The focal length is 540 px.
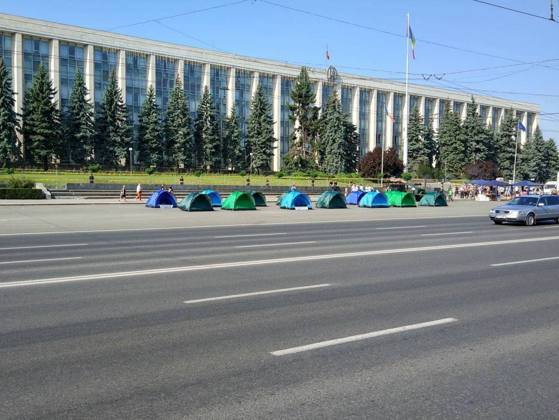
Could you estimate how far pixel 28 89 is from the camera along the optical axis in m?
66.2

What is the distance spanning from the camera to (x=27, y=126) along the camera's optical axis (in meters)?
65.4

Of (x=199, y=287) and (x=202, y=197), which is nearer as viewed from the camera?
(x=199, y=287)

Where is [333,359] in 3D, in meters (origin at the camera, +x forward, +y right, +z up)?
(5.58, 0.56, -1.53)

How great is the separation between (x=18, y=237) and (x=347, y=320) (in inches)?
552

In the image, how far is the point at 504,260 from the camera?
1328cm

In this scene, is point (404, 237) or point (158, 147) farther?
point (158, 147)

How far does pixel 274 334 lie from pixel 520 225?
22.3 meters

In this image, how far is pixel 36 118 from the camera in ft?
209

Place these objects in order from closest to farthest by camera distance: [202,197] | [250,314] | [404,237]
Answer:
[250,314] < [404,237] < [202,197]

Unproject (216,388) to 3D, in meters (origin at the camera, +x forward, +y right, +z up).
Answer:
(4.73, -0.55, -1.56)

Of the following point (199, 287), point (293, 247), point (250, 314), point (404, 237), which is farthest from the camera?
point (404, 237)

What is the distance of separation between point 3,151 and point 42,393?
66.0m

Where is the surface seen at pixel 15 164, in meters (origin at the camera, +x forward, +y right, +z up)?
(65.18, -32.28, 5.59)

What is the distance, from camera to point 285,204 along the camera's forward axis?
1449 inches

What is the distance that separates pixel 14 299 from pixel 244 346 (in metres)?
4.13

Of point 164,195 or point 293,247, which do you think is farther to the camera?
point 164,195

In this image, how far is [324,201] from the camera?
127ft

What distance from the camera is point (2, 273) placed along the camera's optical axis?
10295 millimetres

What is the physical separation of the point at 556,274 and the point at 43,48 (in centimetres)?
7459

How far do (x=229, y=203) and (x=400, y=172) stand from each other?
1891 inches

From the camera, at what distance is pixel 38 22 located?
230 ft

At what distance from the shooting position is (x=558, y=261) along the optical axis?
1348 cm
